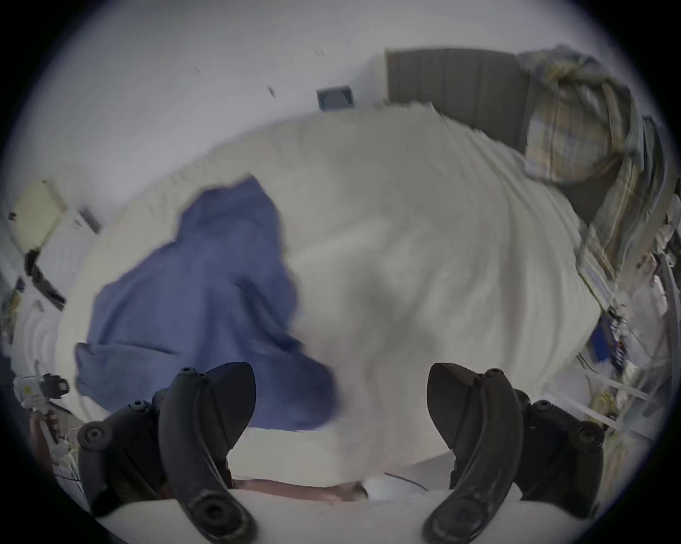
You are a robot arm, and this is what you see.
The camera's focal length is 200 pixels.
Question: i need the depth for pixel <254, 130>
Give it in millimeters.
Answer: About 826 millimeters.

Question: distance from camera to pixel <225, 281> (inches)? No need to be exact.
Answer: Close to 10 inches.

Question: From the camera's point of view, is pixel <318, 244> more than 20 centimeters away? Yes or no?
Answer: Yes.

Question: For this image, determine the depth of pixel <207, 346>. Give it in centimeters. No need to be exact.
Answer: Maybe 20 centimeters.

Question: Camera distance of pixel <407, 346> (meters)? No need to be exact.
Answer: The depth is 0.19 meters.

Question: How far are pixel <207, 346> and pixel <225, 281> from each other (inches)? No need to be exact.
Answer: About 4 inches, straight-line.

